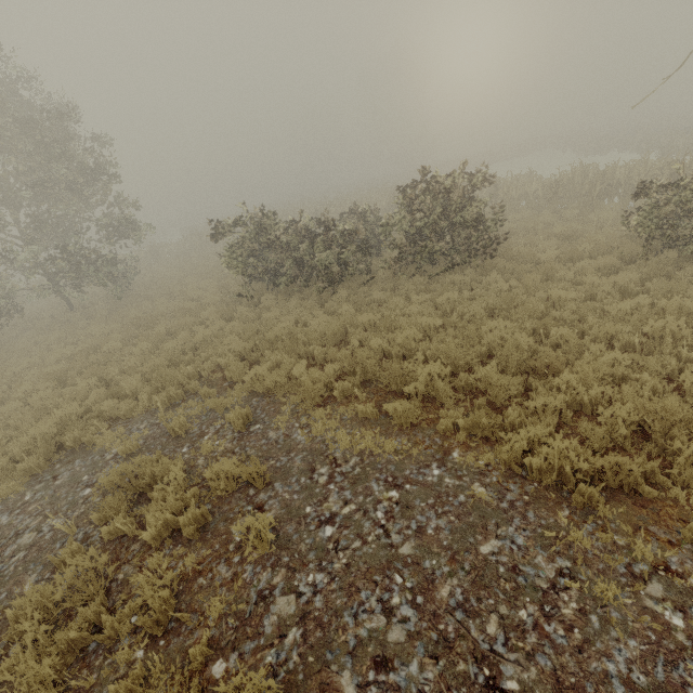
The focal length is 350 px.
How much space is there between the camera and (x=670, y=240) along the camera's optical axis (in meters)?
10.0

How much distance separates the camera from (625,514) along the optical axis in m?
4.18

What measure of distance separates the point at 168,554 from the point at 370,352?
17.7 ft

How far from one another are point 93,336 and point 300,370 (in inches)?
461

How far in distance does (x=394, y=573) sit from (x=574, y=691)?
1828mm

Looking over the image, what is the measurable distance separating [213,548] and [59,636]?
1761 millimetres

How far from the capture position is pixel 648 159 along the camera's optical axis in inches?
658

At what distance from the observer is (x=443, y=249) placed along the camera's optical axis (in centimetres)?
1178

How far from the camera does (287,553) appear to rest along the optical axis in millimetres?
4648

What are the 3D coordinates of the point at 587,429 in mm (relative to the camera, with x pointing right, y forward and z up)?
(3482, 5008, -1197)

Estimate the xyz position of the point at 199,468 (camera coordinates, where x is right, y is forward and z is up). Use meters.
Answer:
(-2.70, 6.38, -2.24)

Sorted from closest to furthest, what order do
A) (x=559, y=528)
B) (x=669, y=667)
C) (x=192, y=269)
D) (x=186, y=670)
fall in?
(x=669, y=667), (x=186, y=670), (x=559, y=528), (x=192, y=269)

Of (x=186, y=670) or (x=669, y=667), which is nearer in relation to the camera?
(x=669, y=667)

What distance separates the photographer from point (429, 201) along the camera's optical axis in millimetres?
11477

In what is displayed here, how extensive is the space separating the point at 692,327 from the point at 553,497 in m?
5.27

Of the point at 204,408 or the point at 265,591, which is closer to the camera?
the point at 265,591

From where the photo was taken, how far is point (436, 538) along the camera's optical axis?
173 inches

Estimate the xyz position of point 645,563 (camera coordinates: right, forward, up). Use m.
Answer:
(3.20, 3.71, -2.32)

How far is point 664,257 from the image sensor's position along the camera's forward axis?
29.5 feet

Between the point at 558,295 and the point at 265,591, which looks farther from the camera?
the point at 558,295

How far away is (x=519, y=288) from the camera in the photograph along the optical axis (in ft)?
32.3

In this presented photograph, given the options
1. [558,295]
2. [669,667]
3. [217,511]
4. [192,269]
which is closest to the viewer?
[669,667]
